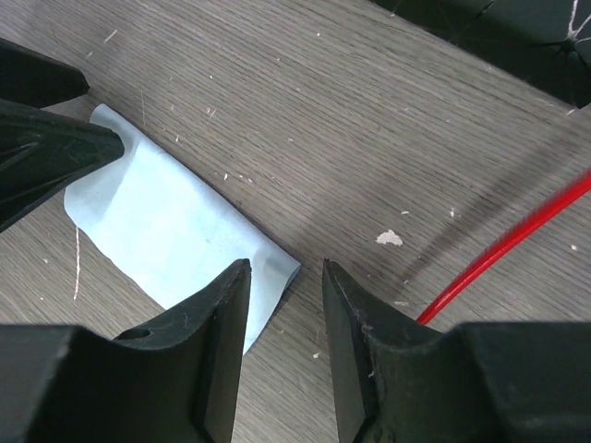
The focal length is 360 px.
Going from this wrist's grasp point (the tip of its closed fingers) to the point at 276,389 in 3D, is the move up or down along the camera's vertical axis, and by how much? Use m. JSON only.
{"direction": "down", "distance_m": 0.060}

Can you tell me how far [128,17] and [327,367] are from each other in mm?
208

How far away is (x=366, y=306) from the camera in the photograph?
94 millimetres

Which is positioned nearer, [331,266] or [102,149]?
[331,266]

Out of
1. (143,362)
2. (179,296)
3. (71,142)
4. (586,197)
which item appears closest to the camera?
(143,362)

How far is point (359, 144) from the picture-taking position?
159mm

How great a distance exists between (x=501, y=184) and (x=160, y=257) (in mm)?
162

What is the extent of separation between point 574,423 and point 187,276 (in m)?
0.172

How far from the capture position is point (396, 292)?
0.154 metres

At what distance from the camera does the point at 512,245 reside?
0.130m

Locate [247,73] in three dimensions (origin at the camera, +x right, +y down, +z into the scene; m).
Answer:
(-0.020, -0.073, 0.174)

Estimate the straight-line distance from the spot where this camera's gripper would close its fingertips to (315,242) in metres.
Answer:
0.023

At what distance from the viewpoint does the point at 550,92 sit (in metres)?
0.134

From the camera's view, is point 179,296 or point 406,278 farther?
point 179,296

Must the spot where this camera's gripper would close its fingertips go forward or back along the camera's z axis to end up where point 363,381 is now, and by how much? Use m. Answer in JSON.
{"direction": "back", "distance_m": 0.083}

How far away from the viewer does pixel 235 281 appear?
0.116 m

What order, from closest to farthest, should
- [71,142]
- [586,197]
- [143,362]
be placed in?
[143,362] < [586,197] < [71,142]

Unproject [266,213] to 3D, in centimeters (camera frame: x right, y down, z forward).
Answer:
(-1.1, -0.6, 17.2)

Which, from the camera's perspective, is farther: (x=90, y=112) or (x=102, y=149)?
(x=90, y=112)

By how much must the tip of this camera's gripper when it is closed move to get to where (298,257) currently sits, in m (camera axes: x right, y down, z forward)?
(0.006, -0.003, 0.018)

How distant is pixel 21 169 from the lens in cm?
14.8

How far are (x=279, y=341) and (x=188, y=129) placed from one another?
114 millimetres

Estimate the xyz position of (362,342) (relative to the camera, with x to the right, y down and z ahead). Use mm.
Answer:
(14, 23, 71)

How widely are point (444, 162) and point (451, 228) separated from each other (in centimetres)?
2.7

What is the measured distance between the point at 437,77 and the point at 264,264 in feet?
0.356

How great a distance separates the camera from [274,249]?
0.538 ft

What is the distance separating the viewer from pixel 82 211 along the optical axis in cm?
20.4
